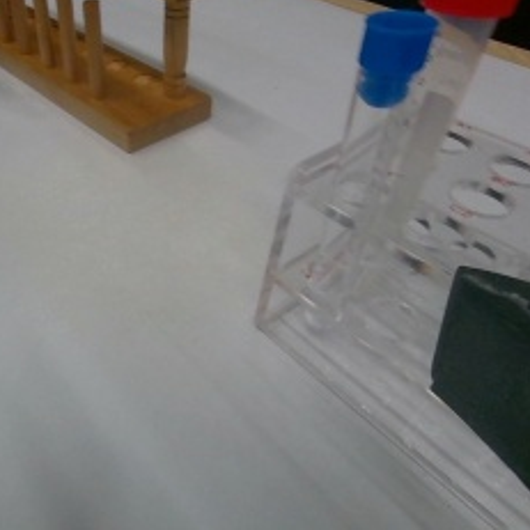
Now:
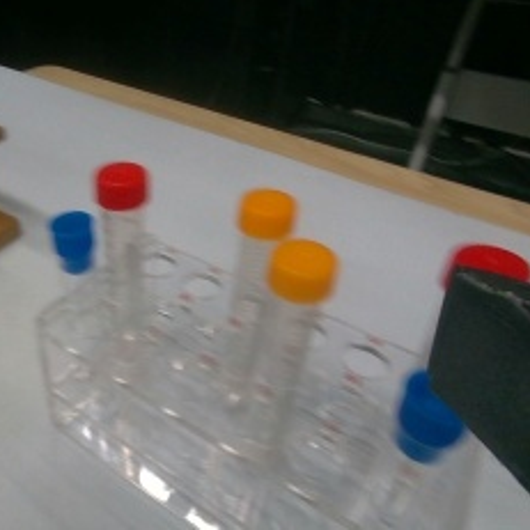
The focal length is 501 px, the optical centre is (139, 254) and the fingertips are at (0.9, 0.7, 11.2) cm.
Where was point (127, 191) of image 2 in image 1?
out of view
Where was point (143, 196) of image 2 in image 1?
[512, 5]
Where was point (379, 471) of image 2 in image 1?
out of view
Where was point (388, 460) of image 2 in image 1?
out of view
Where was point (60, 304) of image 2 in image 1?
[330, 155]
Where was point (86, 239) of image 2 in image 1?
[420, 49]
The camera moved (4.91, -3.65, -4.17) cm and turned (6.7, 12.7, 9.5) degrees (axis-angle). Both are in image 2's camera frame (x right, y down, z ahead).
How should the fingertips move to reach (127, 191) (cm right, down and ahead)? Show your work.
In image 1: out of view, so can't triangulate
Depth by eye ≈ 17.9 cm
Right of the camera = (x - centre x) * depth / focal length = (127 - 139) * 17.9 / 501 = -0.4 cm
Down from the camera = (y - centre y) * depth / focal length = (191 - 254) * 17.9 / 501 = -2.3 cm
Offset = (right, down, depth) - fingertips = (-0.4, -2.3, 17.9) - (0.9, 0.7, 11.2) = (-1.3, -3.0, 6.7) cm
Would closing now pinch that exact spot? no
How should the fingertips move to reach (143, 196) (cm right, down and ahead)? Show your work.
In image 1: (512, 5)
Lens distortion: small
Corrected for the turn = (512, 5) rotated by (-6.7, -12.7, -9.5) degrees = (316, 58)
Shift in x = 316 - 143 = 173 px
Pixels from centre = 316 - 139 = 177 px
Depth = (focal length * move right - pixels from centre * move ahead) / shift = (501 * 4.91 - 177 * (-4.17)) / 173 = (2459.91 - (-738.09)) / 173 = 3198 / 173 = 18.5 cm
Right of the camera = (x - centre x) * depth / focal length = (143 - 139) * 18.5 / 501 = 0.1 cm
Down from the camera = (y - centre y) * depth / focal length = (196 - 254) * 18.5 / 501 = -2.1 cm
Offset = (right, down, depth) - fingertips = (0.1, -2.1, 18.5) - (0.9, 0.7, 11.2) = (-0.8, -2.8, 7.3) cm
Would closing now pinch that exact spot? no
